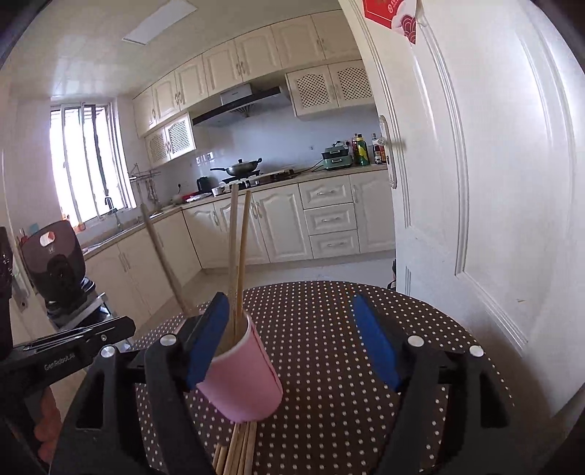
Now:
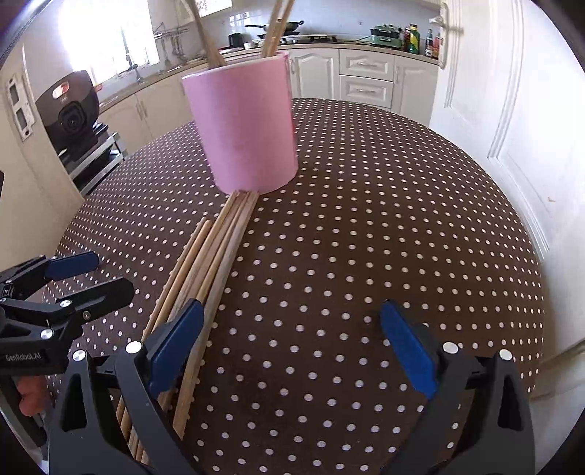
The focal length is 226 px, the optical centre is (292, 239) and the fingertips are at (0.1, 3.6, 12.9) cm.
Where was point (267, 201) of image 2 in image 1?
[264, 428]
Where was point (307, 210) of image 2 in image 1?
[297, 432]
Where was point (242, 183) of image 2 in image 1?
[242, 416]
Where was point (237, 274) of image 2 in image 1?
out of view
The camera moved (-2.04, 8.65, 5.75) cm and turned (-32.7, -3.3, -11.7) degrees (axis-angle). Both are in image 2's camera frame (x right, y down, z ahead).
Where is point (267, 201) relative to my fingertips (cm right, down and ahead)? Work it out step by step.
Match in image 1: (264, 428)
Lens distortion: too large to triangulate
Depth ≈ 16.9 cm
Right of the camera = (x - centre x) * depth / focal length = (267 - 292) * 16.9 / 226 = -1.9 cm
Down from the camera = (y - centre y) * depth / focal length = (201 - 239) * 16.9 / 226 = -2.8 cm
From the fingertips = (right, down, depth) - fingertips = (-1.9, -2.8, 16.9) - (0.1, 3.6, 12.9) = (-2.0, -6.4, 4.0) cm
Between the fingers? no
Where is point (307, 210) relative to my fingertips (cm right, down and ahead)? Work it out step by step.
Match in image 1: (297, 432)
Lens distortion: too large to triangulate
Depth ≈ 16.0 cm
Right of the camera = (x - centre x) * depth / focal length = (307 - 292) * 16.0 / 226 = 1.1 cm
Down from the camera = (y - centre y) * depth / focal length = (210 - 239) * 16.0 / 226 = -2.1 cm
From the fingertips = (right, down, depth) - fingertips = (1.1, -2.1, 16.0) - (0.1, 3.6, 12.9) = (1.0, -5.7, 3.1) cm
Between the fingers? no
